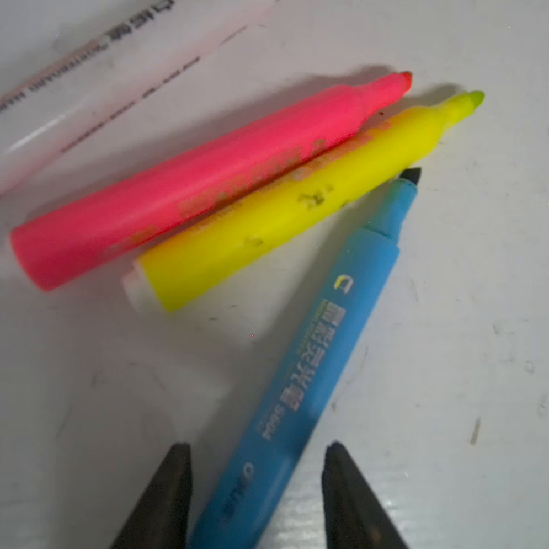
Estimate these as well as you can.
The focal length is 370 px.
Which of the yellow pen at x=220, y=245 or the blue pen at x=249, y=491 has the larger y coordinate if y increases upward in the image?
Answer: The yellow pen.
From the camera's view, which side of the blue pen at x=249, y=491 should I push, left or right, to slide it toward the pink pen at x=51, y=250?
Answer: Right.
Does the pink pen at x=51, y=250 come before or after the image centre in a right-to-left scan?
Answer: After.
